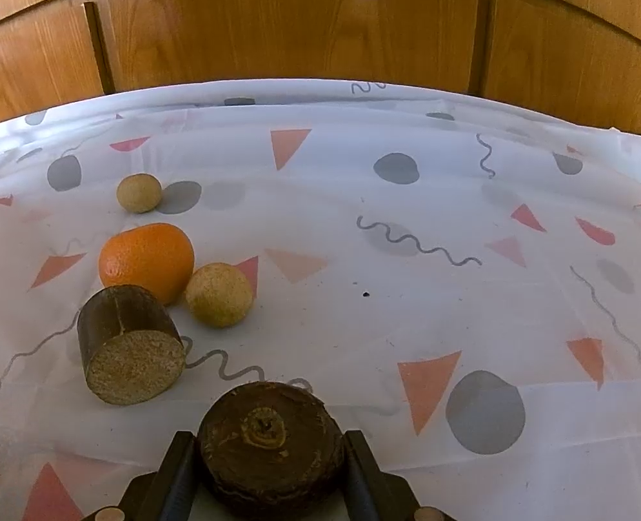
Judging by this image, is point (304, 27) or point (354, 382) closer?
point (354, 382)

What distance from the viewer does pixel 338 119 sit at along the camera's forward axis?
317mm

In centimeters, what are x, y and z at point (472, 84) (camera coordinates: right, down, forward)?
(16.2, -19.0, 37.0)

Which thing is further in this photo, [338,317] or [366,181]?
[366,181]

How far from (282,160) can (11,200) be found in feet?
0.667

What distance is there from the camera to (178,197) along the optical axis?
0.227 m

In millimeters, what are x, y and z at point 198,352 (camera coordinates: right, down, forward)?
(-46, 34, 141)

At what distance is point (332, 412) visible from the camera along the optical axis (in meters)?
0.124

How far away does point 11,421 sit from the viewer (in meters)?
0.105

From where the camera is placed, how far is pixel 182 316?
0.506ft

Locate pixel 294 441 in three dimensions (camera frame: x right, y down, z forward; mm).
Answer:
(-6, 47, 96)

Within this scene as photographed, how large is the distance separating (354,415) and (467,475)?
0.043 meters

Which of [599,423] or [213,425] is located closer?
[213,425]

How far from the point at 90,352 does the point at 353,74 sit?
356 millimetres

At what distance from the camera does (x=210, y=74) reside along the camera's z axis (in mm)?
361

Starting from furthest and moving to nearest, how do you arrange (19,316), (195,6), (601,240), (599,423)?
(195,6), (601,240), (19,316), (599,423)

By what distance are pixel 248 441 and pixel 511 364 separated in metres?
0.107

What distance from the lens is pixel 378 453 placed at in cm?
11.2

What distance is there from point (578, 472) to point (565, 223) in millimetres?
178

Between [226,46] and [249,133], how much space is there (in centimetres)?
17.3

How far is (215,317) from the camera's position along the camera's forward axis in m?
0.145

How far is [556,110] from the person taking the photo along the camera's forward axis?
14.70 inches

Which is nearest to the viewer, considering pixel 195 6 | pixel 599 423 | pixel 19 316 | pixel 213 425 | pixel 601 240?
pixel 213 425
